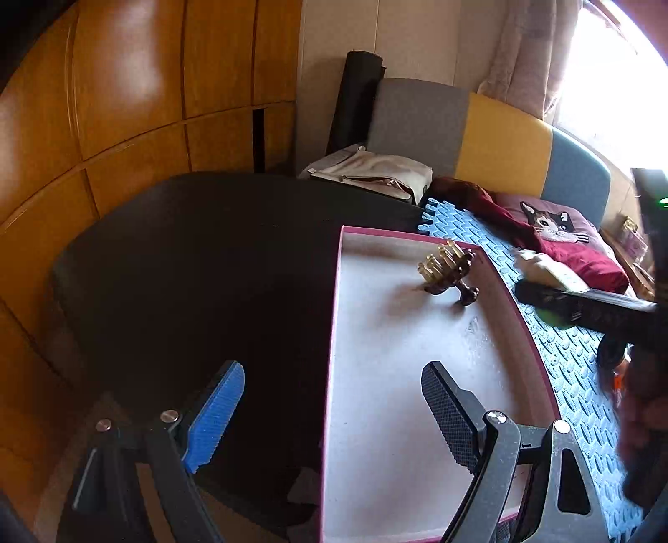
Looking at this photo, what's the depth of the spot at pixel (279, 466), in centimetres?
approximately 14.3 centimetres
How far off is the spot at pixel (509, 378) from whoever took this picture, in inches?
approximately 7.3 inches
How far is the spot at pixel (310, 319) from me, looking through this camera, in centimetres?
approximately 24.3 centimetres
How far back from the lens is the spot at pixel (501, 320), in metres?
approximately 0.233 metres
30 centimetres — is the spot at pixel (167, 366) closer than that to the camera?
yes
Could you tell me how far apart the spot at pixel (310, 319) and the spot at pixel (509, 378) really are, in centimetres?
approximately 20.0 centimetres
